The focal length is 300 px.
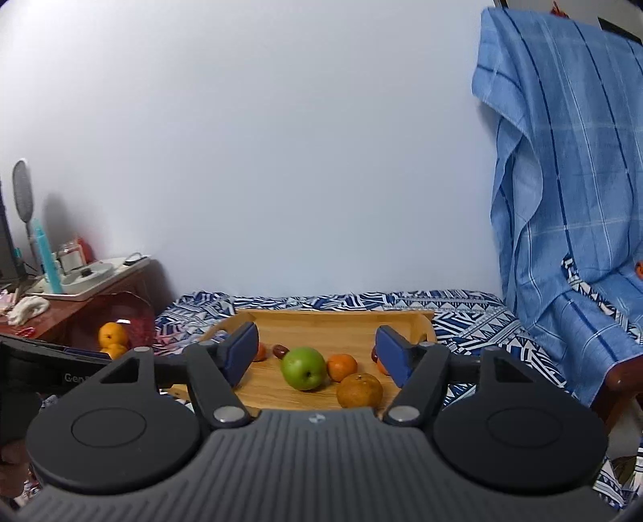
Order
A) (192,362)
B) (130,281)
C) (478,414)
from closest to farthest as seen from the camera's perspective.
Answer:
(478,414), (192,362), (130,281)

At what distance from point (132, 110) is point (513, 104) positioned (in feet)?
3.16

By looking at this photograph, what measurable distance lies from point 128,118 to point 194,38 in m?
0.31

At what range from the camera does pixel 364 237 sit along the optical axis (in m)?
0.69

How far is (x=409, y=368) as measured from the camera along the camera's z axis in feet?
0.32

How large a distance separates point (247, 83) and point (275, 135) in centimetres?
15.8

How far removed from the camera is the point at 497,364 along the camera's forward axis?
0.251 ft

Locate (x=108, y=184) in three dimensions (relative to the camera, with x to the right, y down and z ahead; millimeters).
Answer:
(-671, -230, 771)

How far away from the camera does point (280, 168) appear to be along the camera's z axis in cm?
67.8

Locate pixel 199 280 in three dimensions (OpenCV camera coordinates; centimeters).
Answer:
(-33.7, 6.9, 80.8)

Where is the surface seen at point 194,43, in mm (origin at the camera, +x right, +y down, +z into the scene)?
(-329, -567, 603)

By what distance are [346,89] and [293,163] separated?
212 mm

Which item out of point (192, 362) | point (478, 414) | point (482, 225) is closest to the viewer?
point (478, 414)

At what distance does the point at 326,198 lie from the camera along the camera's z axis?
0.68m

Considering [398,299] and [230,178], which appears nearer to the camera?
[398,299]

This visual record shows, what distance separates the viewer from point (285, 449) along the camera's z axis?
0.05 metres

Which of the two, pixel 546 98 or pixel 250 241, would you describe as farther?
pixel 250 241

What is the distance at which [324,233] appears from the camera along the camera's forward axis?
2.317ft

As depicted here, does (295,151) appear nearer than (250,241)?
Yes

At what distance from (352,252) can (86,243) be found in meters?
0.94

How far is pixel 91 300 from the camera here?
508 millimetres

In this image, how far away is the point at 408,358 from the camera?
100 millimetres

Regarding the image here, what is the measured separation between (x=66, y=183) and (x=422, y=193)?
3.919 ft
